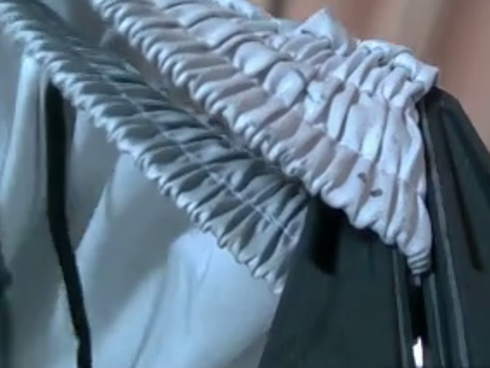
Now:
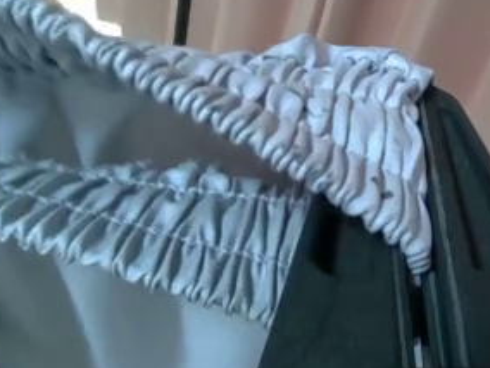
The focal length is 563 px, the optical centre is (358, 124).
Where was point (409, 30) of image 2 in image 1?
[482, 93]
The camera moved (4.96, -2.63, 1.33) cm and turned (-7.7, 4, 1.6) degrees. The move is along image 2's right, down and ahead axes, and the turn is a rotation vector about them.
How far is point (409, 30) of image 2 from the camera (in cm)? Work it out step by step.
In image 1: (482, 93)
Lens distortion: small
Corrected for the turn = (482, 93) rotated by (7.7, -4, -1.6) degrees = (441, 14)
Shift in x = 441 - 409 = 32 px
Pixels from centre = 441 - 358 = 83 px
Depth = (focal length × move right - pixels from centre × move ahead) / shift = (563 × 4.96 - 83 × 1.33) / 32 = (2792.48 - 110.39) / 32 = 2682.09 / 32 = 83.8 cm
